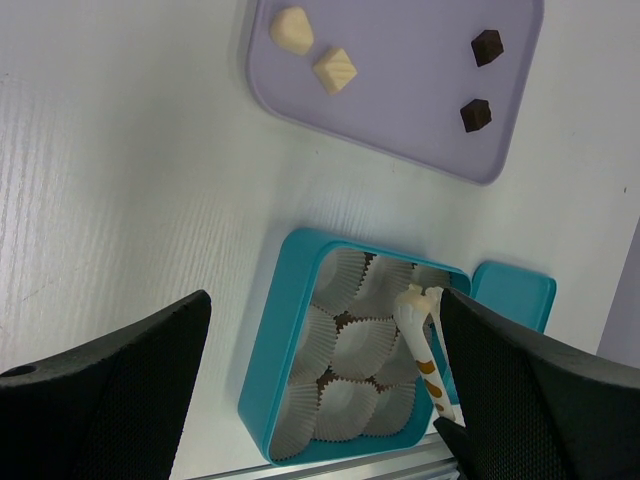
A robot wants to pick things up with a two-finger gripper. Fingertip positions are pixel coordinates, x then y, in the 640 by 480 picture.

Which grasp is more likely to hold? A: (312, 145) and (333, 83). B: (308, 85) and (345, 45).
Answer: B

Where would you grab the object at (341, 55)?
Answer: [[312, 91], [349, 51]]

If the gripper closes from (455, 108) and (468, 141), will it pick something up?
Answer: No

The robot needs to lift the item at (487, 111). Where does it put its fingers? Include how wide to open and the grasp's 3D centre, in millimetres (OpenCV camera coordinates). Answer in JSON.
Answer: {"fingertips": [[462, 101], [475, 135]], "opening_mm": 40, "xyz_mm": [148, -127, 403]}

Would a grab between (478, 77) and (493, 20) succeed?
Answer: Yes

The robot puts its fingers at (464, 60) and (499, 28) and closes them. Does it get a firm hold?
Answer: Yes

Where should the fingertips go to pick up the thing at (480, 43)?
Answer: [[477, 24], [493, 66]]

